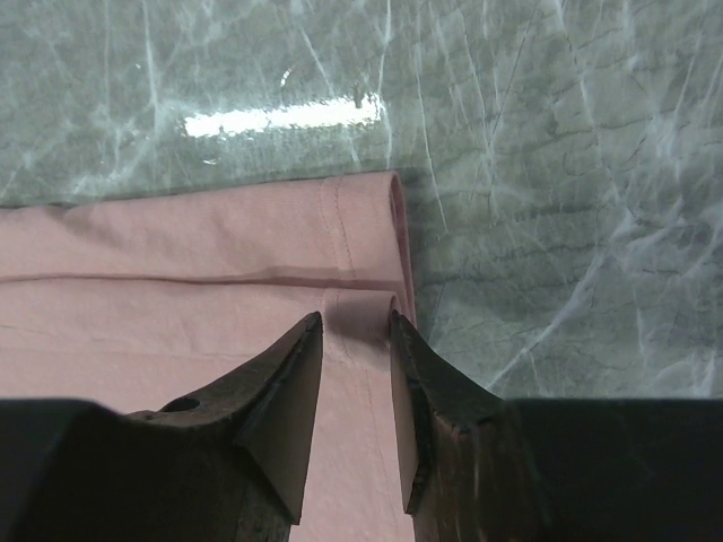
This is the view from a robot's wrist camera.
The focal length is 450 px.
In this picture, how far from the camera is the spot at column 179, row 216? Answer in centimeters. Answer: around 18.0 cm
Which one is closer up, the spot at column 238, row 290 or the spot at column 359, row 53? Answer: the spot at column 359, row 53
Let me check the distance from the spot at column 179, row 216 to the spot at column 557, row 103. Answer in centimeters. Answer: around 14.4 cm
